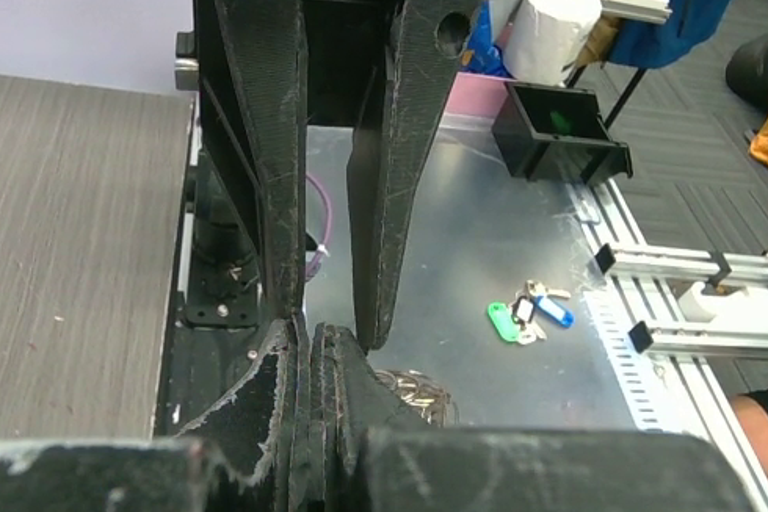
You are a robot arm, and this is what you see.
Question: teleop here, will the black bin fit between the pads at 0.08 m open?
Answer: no

Question: Tell me the distance from the viewpoint to the black bin. Tell me briefly.
Answer: The camera is 0.869 m from the black bin.

